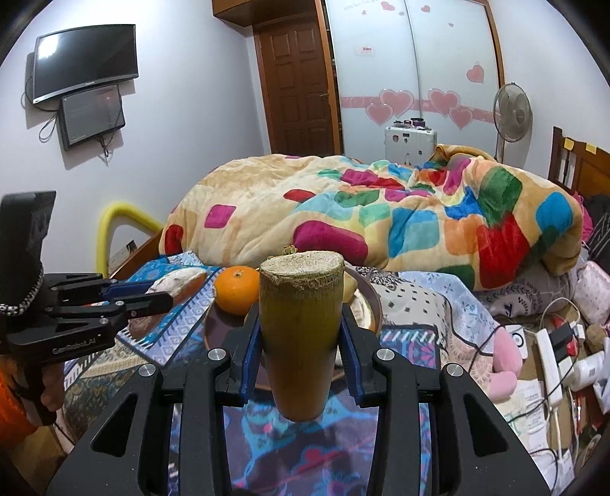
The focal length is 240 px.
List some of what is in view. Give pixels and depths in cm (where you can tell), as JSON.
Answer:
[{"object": "plate", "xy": [376, 305], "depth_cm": 23.6}, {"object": "power strip", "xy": [549, 355]}]

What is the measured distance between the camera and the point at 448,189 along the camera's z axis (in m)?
0.646

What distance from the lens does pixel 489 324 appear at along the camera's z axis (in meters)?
0.335

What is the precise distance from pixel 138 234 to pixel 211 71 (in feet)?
5.214

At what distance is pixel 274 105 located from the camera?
2.363 m

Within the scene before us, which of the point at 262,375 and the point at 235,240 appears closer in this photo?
the point at 262,375

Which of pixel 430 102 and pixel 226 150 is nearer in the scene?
pixel 430 102

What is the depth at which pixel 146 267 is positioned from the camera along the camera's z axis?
41.4cm

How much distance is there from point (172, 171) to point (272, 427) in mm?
1727

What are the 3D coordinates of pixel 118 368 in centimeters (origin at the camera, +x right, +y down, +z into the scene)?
(-22.7, 14.6, 20.7)

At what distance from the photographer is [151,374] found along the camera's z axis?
0.202 feet

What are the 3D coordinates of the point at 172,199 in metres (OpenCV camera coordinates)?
(-0.898, -0.387, 1.500)

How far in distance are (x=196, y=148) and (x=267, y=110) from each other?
1.202 m

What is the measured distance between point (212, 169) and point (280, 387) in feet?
6.865

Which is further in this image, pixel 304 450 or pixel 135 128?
pixel 135 128

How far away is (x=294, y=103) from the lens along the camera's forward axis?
7.530 ft

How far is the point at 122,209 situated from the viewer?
1.066 metres

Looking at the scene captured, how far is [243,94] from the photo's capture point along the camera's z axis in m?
2.118
